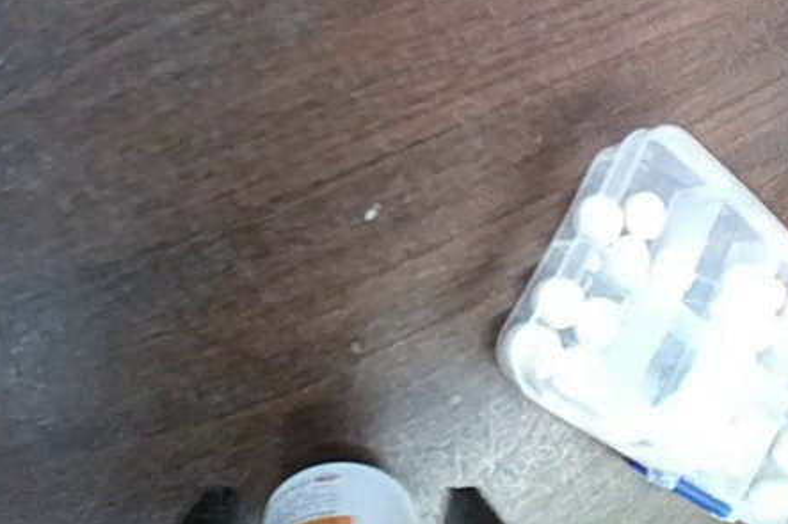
### Suppose two grippers wait at opposite side edges of the image. Which one, right or left, has the shorter reach to the pill box located at (x=735, y=373)?
Right.

### If I poke the pill box located at (x=735, y=373) on its left side, will it slide toward the centre of the photo?
No.

